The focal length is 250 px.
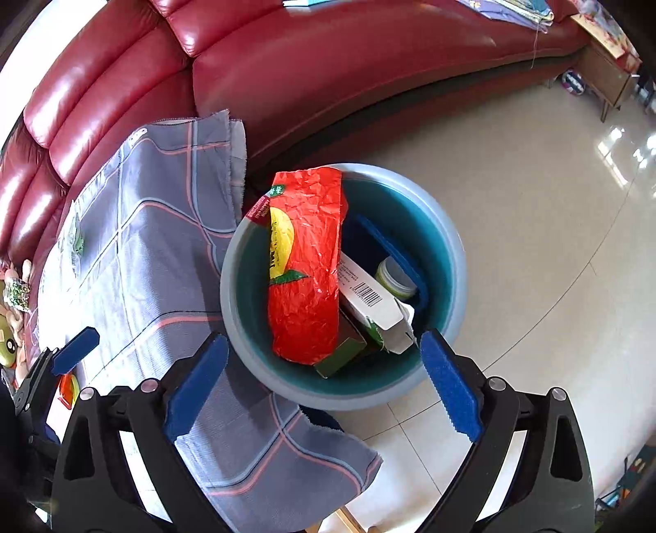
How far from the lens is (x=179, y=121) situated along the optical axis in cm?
33.9

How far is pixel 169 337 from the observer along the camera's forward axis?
184 millimetres

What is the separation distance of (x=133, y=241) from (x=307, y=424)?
31.7cm

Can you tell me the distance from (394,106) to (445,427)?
0.78 meters

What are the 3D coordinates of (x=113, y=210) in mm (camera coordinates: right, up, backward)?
(-305, 79, -263)

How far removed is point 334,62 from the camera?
1.135ft

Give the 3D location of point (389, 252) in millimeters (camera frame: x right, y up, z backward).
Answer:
(70, 13, -265)

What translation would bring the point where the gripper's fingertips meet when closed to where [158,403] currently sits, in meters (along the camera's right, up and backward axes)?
(-0.054, -0.008, 0.071)

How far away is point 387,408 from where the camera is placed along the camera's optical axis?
1.776ft

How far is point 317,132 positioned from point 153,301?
0.41m

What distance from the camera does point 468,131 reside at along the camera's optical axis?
0.67 meters

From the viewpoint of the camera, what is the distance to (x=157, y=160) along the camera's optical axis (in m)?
0.30

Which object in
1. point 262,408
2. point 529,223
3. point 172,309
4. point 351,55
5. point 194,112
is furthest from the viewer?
point 529,223

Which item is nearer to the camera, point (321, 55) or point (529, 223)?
point (321, 55)

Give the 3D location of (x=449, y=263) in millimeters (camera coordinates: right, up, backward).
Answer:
(109, 1, -200)

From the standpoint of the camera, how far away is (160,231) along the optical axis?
236 millimetres

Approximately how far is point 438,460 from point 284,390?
592mm

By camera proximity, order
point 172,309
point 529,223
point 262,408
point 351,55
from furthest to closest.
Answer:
1. point 529,223
2. point 351,55
3. point 262,408
4. point 172,309

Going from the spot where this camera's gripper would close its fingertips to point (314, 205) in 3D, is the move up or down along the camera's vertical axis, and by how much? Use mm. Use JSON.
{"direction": "up", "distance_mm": 91}

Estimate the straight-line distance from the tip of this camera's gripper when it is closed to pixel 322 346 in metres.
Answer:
0.10

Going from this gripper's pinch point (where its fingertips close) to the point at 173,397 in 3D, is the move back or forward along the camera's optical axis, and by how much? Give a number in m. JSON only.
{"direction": "back", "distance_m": 0.069}

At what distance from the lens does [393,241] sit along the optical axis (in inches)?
10.58

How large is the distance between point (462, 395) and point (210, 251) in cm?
33.1

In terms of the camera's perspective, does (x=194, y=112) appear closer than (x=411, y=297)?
No

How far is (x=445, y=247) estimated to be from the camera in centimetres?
20.5

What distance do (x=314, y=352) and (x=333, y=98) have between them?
404 mm

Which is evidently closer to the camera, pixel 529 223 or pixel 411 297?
pixel 411 297
